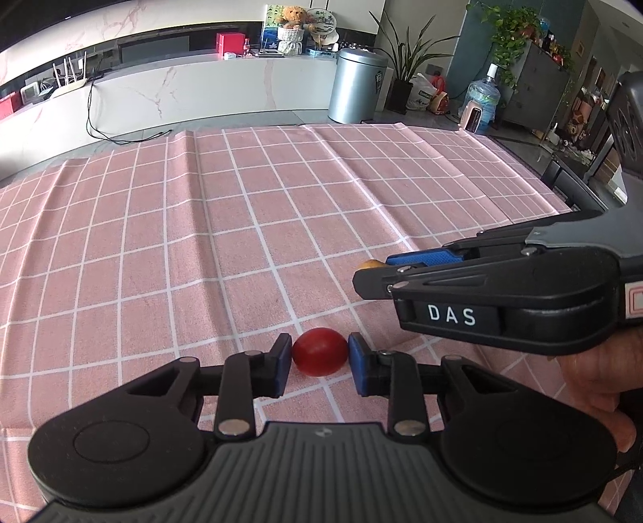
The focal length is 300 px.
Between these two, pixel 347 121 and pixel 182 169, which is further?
pixel 347 121

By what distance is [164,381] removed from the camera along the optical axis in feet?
0.262

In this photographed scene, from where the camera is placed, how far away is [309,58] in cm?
130.8

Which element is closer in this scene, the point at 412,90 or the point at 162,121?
the point at 162,121

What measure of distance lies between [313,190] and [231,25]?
162.4cm

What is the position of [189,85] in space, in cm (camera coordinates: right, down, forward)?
(-64.0, -87.9, 114.1)

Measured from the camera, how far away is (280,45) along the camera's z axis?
1.297m

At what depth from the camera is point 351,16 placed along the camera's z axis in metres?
1.352

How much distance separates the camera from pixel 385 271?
0.503 ft

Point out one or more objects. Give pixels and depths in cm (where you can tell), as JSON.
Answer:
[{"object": "brown fruit", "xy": [371, 264]}, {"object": "pink checked tablecloth", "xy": [201, 225], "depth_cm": 23.4}, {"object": "small red round fruit", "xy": [320, 351], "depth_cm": 14.1}]

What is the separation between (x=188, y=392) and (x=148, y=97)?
152.8cm

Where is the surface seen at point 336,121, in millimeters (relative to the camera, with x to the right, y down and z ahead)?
(71, -785, 1466)

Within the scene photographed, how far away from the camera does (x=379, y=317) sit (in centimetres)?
20.4

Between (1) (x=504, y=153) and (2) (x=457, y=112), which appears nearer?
(1) (x=504, y=153)

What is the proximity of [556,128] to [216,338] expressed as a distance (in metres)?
4.433

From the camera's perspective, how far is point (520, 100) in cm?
201.0

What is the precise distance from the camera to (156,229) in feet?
0.740

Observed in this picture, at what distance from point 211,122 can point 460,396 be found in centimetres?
154.1
